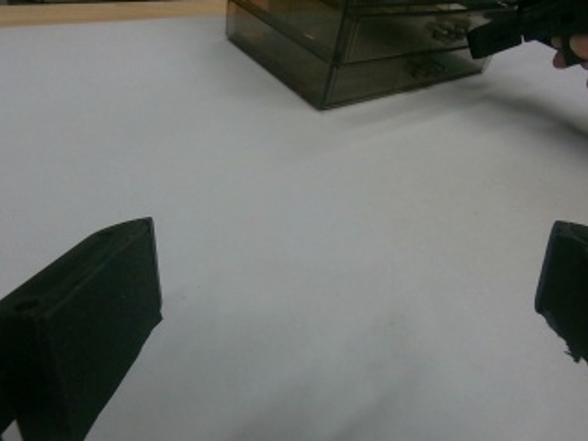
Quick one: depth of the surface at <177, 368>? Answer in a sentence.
The scene depth at the surface at <177, 368> is 141 mm.
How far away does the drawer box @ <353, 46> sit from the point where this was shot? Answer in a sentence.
From the lens, the drawer box @ <353, 46> is about 265 mm away.
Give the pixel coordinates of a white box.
I can't see the white box here.
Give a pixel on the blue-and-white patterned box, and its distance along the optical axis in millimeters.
I don't see a blue-and-white patterned box.
